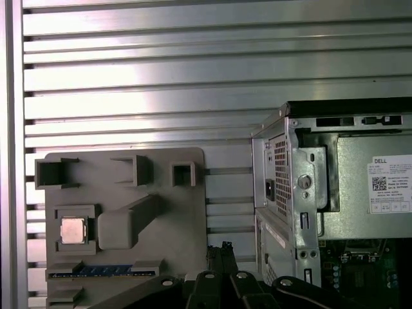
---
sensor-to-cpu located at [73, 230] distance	13.0 inches
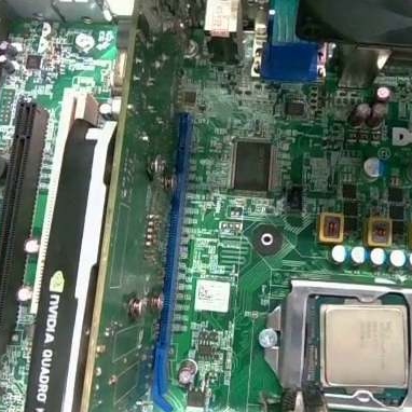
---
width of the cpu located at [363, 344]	1.3 inches
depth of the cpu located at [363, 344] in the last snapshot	6.3 inches
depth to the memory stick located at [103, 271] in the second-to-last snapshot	12.8 inches
